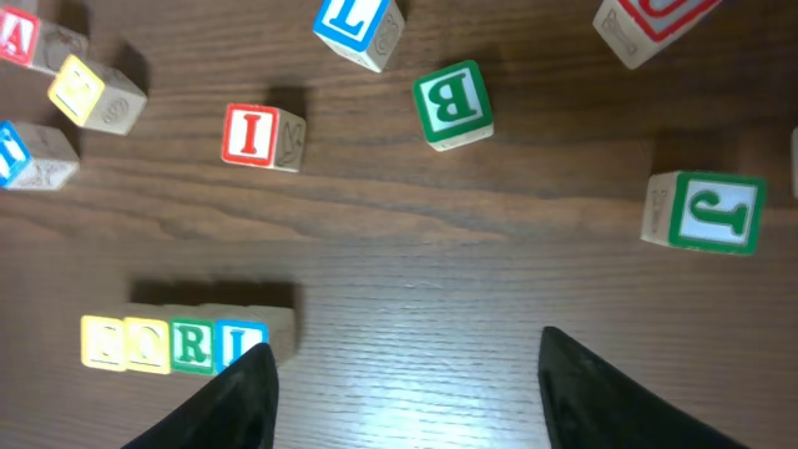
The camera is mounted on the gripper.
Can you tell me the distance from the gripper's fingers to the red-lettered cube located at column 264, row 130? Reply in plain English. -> Something like 14.7 cm.
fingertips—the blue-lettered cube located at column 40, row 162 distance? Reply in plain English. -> My estimate: 27.0 cm.
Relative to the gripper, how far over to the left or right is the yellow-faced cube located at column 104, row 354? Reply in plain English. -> 16.6 cm left, roughly.
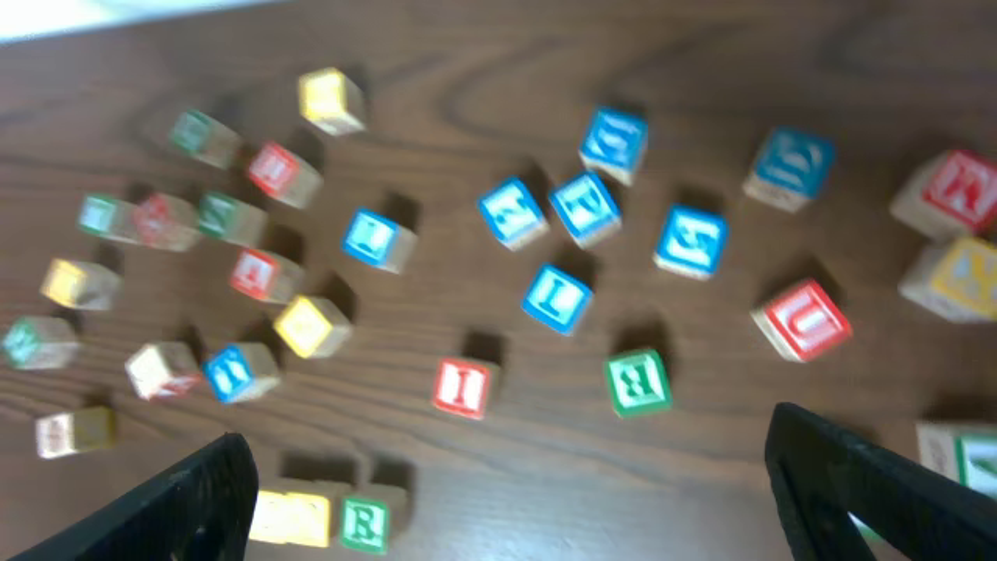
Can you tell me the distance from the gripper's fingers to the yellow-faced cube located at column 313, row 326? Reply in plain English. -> Something like 26.2 cm.
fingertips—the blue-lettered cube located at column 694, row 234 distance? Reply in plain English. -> My estimate: 22.0 cm.
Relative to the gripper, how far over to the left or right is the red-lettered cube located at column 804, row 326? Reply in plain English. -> 15.8 cm right, roughly.
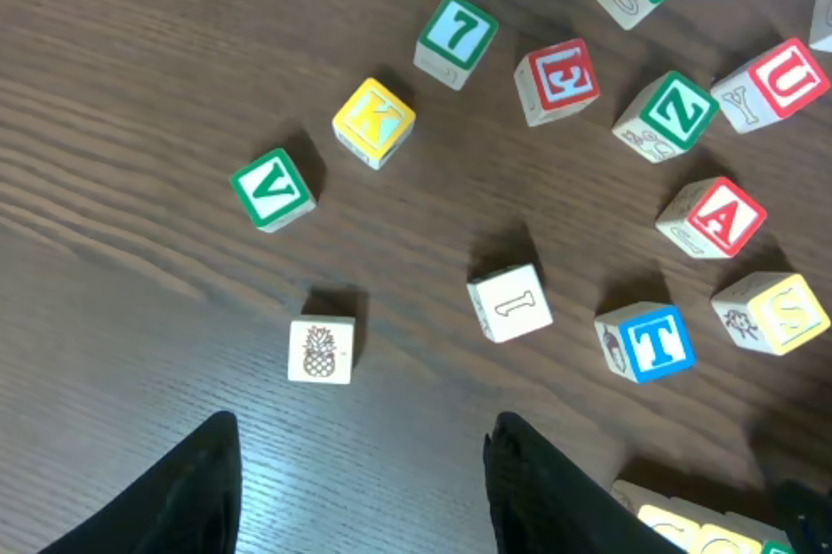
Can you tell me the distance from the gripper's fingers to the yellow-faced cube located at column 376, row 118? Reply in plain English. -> Something like 19.6 cm.
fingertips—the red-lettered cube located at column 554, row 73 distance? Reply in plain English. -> My estimate: 22.8 cm.
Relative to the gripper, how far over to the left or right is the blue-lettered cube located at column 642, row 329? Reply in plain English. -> 13.6 cm right, roughly.
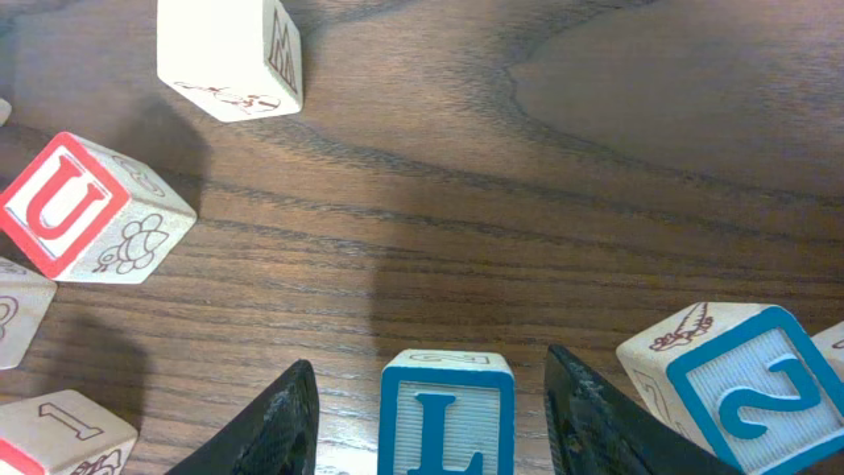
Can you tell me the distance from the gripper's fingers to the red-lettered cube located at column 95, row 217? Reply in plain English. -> Something like 9.4 cm.
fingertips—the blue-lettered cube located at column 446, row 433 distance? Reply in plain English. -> My estimate: 1.4 cm.
